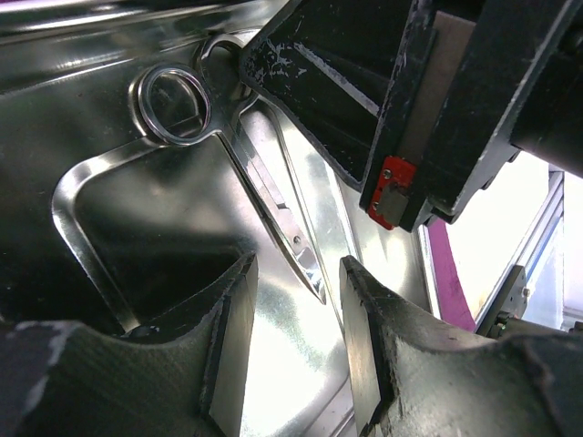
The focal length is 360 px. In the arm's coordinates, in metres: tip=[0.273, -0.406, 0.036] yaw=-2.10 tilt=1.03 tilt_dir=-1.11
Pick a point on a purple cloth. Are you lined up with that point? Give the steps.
Purple cloth: pixel (454, 309)
Going straight down, the gripper lands at: (270, 258)
Offset right in the picture ≈ 0.197 m
Offset up in the picture ≈ -0.069 m
Picture right, in the arm's axes = (cos(yaw), sin(yaw)) = (cos(-2.10), sin(-2.10)) = (-0.505, -0.863)
Picture up, in the arm's axes = (-sin(yaw), cos(yaw)) = (0.863, -0.505)
Move = offset right × picture right + offset up × picture up = 0.197 × (-0.505, -0.863) + (-0.069) × (0.863, -0.505) = (-0.159, -0.135) m
New position = tip + move = (0.273, -0.406) + (-0.159, -0.135) = (0.114, -0.541) m
Distance to move = √((-0.159)² + (-0.135)²) = 0.209 m
Lined up (within 0.02 m)? 0.209 ≥ 0.02, so no
